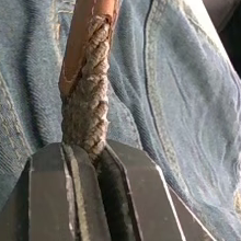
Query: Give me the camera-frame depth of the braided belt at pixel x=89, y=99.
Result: ~3.6 inches
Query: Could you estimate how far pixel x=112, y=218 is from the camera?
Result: ~2.7 inches
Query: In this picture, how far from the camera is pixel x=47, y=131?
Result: ~5.9 inches
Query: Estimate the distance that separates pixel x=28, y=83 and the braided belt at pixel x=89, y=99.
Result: ~2.8 inches
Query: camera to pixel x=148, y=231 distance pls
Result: ~2.5 inches
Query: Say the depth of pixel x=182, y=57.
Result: ~13.0 inches
